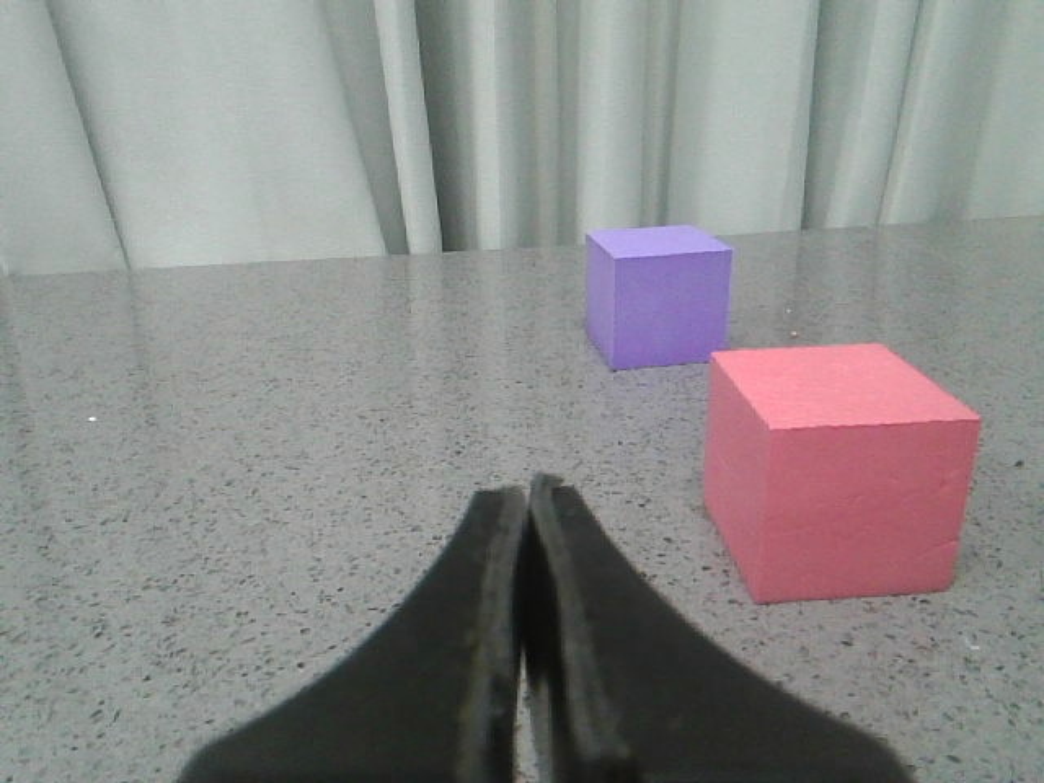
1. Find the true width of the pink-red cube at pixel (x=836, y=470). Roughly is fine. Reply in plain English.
Something like 8 cm.
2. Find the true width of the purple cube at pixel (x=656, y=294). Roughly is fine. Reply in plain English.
Something like 8 cm.
